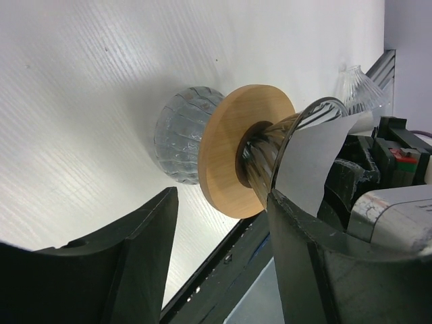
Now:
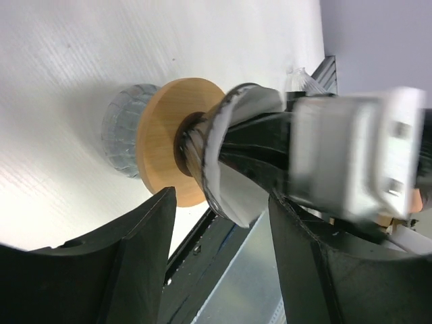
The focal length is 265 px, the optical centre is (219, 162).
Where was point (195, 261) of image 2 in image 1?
[225, 270]
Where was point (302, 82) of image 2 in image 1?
[355, 80]
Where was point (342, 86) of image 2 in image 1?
[399, 84]
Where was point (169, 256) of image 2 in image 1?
[200, 264]
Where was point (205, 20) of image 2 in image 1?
[254, 15]
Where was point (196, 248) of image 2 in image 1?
[227, 257]
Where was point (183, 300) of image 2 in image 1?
[211, 308]
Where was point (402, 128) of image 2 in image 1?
out of view
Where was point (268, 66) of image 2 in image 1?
[319, 64]
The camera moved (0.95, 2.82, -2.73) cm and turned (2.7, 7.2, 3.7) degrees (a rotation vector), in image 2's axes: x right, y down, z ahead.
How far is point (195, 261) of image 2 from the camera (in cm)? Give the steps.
Match in image 1: (225, 270)
Lens distortion: small
Corrected for the turn = (225, 270) rotated by (-2.7, -7.2, -3.7) degrees = (199, 286)
Disparity in y = 286 - 261 = 25 px
Pixels from centre = 286 - 162 = 124 px
Depth = (focal length · move down - pixels from centre · move ahead) / disparity = (265 · 2.82 - 124 · (-2.73)) / 25 = (747.3 - (-338.52)) / 25 = 1085.82 / 25 = 43.4 cm
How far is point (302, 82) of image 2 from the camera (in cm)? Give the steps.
Match in image 1: (355, 80)
Lens distortion: small
Corrected for the turn = (355, 80) rotated by (-2.7, -7.2, -3.7) degrees = (309, 90)
Disparity in y = 90 - 82 = 8 px, too small to triangulate
Estimated depth ≈ 58.6 cm
